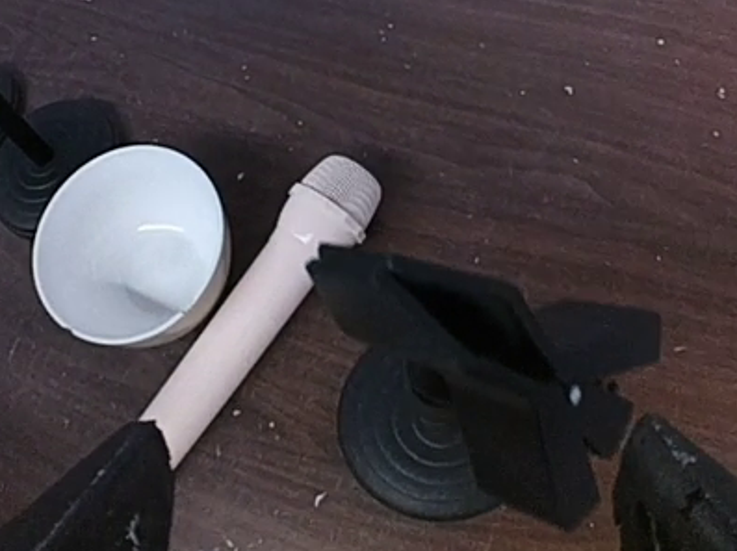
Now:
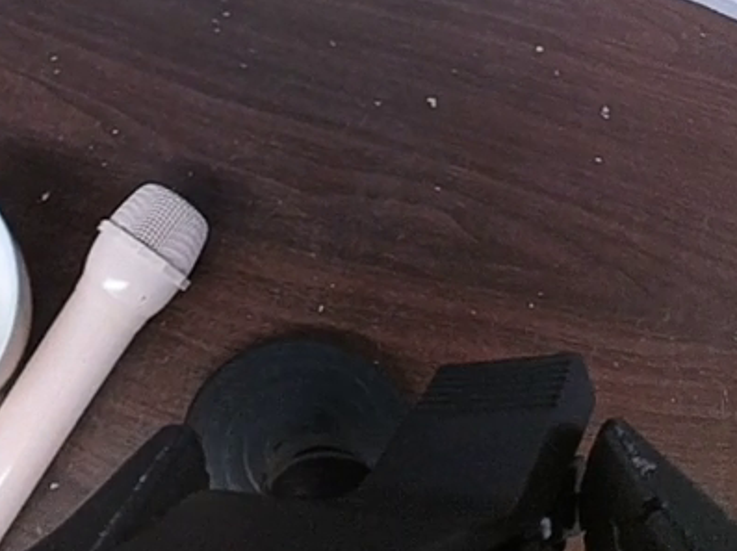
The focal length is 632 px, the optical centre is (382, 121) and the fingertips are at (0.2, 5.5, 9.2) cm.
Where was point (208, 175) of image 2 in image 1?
[381, 155]
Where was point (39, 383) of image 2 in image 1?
[232, 319]
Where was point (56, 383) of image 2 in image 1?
[247, 318]
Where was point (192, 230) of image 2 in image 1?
[368, 190]
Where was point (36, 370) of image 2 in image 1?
[229, 309]
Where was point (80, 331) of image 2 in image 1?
[272, 273]
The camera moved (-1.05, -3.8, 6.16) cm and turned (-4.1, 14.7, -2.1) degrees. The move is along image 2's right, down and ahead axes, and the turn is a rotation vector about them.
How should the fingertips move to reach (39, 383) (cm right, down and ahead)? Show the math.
Same point in image 1: (232, 319)
Lens distortion: too large to triangulate
Depth ≈ 23.0 cm
Right of the camera ≈ -14.9 cm
Down from the camera ≈ 11.4 cm
Offset = (right, down, depth) − fingertips = (-14.9, 11.4, 23.0) − (0.2, 5.5, 9.2) = (-15.1, 5.9, 13.8) cm
Between the fingers? no
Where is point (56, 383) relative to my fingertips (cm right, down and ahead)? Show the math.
Same point in image 1: (247, 318)
Lens distortion: too large to triangulate
Depth ≈ 23.2 cm
Right of the camera ≈ -14.1 cm
Down from the camera ≈ 11.3 cm
Offset = (right, down, depth) − fingertips = (-14.1, 11.3, 23.2) − (0.2, 5.5, 9.2) = (-14.3, 5.8, 14.0) cm
Between the fingers? no
